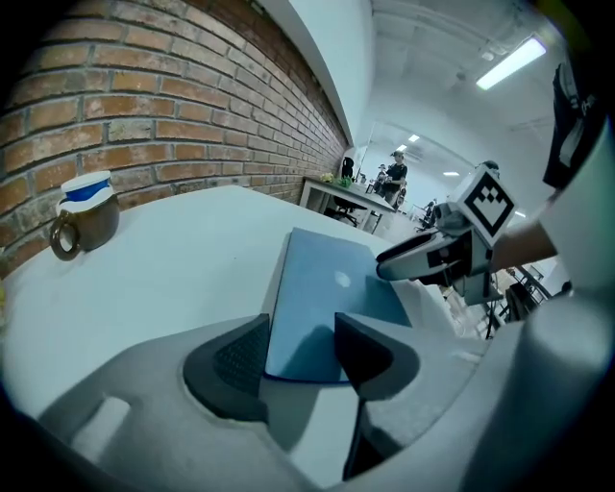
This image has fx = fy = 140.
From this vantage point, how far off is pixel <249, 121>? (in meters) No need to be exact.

0.47 m

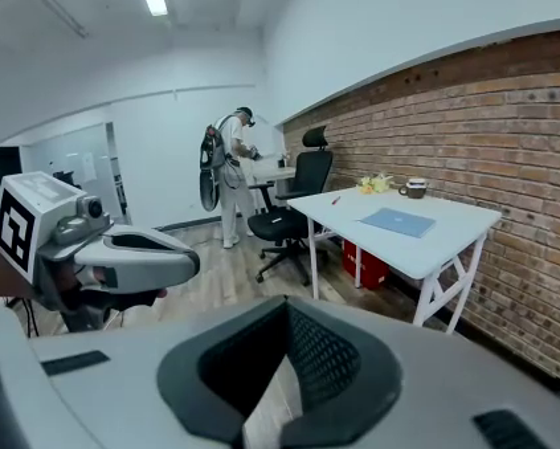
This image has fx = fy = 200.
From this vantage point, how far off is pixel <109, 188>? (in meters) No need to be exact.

2.96 m

